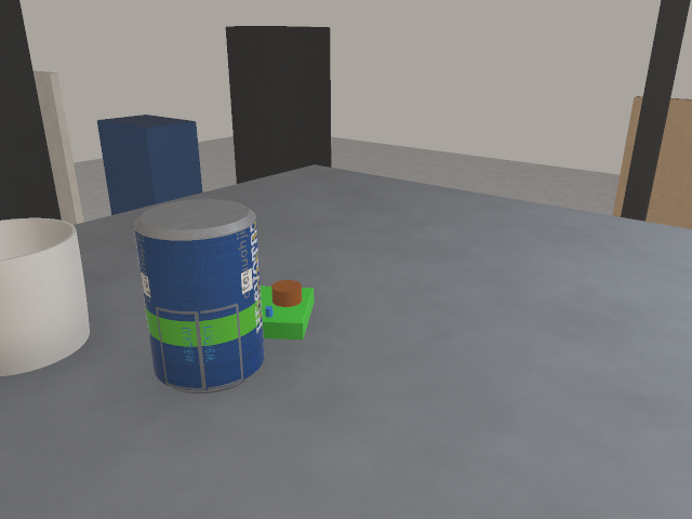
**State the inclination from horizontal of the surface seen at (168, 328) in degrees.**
Approx. 90°

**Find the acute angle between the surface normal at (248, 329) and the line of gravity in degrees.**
Approx. 90°

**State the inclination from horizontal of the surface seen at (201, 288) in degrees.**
Approx. 90°

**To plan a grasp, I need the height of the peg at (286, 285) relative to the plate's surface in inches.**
Approx. 0.5 inches

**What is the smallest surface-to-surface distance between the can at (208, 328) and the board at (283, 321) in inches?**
Approx. 0.2 inches

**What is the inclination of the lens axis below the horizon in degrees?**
Approx. 21°

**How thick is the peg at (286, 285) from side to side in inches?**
Approx. 0.9 inches

